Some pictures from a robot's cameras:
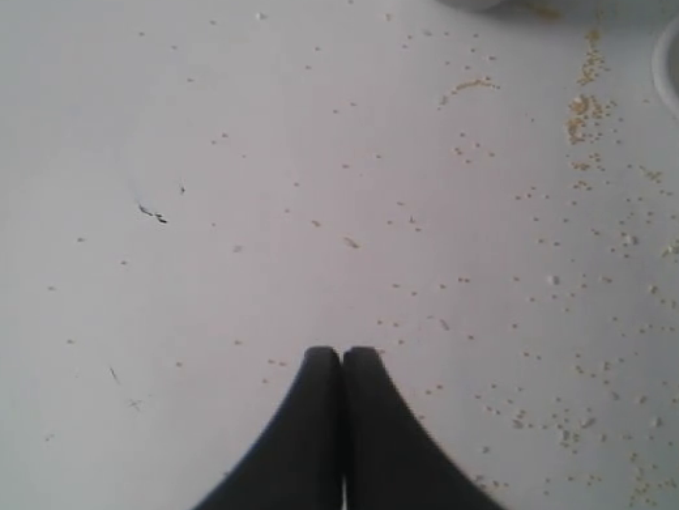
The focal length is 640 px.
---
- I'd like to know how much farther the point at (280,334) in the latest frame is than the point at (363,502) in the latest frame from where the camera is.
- 0.208 metres
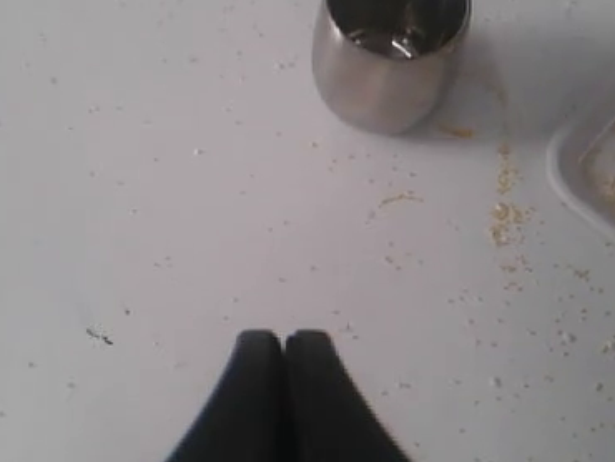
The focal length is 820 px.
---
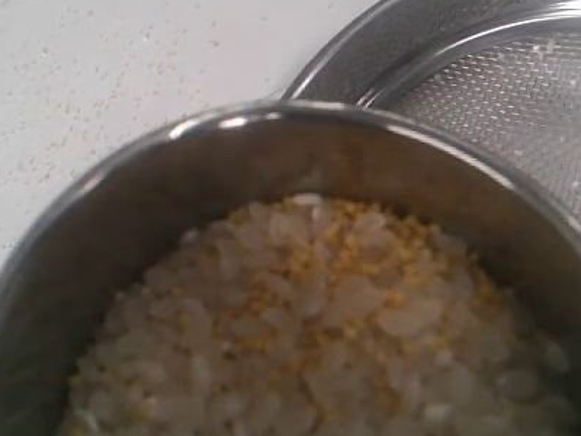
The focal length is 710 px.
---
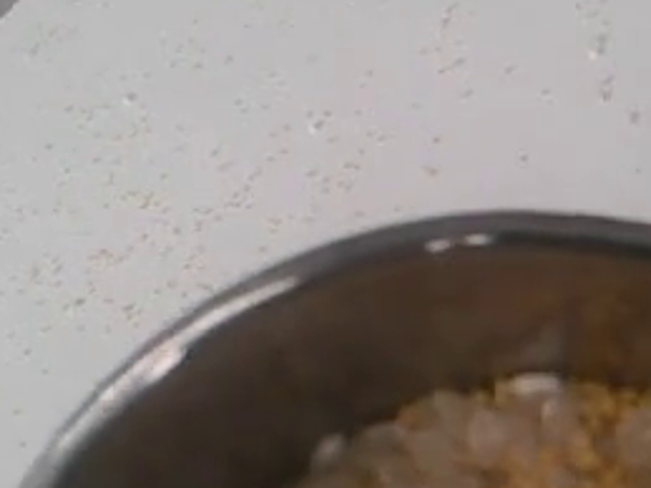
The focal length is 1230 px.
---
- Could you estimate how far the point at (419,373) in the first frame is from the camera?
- 0.285 metres
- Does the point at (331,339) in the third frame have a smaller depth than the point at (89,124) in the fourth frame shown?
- Yes
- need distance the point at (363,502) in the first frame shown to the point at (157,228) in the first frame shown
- 0.229 metres
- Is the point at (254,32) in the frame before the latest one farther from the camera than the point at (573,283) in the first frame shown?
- Yes
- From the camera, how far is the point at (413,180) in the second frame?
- 0.420 metres
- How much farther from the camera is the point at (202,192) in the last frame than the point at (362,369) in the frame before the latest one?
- 0.357 metres
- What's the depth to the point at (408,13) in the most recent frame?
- 0.447 metres
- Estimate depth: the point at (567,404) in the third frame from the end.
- 0.379 metres
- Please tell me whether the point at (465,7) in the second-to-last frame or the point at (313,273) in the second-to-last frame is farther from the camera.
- The point at (465,7) in the second-to-last frame
